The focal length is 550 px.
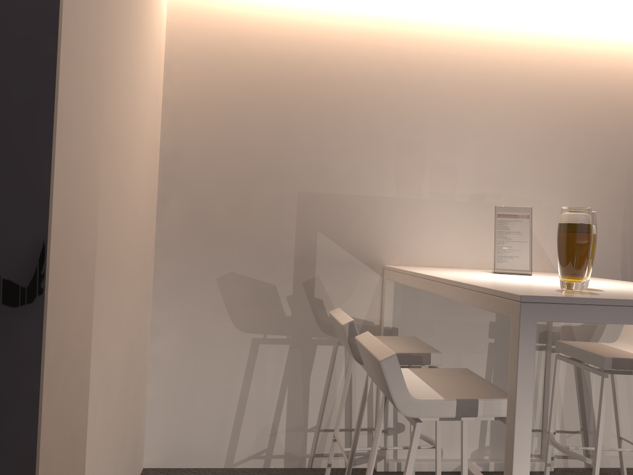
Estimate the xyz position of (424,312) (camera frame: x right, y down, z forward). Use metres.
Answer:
(0.59, 0.41, 2.98)

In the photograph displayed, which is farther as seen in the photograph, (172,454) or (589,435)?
(589,435)

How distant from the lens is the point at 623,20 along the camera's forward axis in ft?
10.2

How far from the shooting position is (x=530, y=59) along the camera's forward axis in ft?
9.99

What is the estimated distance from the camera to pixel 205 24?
2.83 metres

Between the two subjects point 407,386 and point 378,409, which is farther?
point 378,409

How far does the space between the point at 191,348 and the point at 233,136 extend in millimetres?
1118

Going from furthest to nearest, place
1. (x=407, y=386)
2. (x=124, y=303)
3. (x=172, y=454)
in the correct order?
(x=172, y=454)
(x=124, y=303)
(x=407, y=386)

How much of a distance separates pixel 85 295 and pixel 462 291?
1207 millimetres

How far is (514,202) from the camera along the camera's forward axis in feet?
9.96

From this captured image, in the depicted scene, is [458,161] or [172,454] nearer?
[172,454]

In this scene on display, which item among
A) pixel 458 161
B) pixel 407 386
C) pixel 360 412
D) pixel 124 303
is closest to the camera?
pixel 407 386

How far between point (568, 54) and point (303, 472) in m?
2.70

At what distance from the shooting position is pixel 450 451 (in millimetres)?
2996

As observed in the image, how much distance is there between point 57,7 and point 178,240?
5.27ft

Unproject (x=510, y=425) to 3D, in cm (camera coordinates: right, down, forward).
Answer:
(52, 51, 148)

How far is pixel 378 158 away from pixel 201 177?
0.94 meters

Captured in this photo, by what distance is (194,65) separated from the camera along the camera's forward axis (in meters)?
2.82

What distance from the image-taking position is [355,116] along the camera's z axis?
293 centimetres

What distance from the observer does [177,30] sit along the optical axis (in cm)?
282

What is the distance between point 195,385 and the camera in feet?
9.29

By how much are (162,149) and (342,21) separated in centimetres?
117

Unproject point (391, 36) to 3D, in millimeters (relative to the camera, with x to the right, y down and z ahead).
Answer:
(404, -1080, 2951)
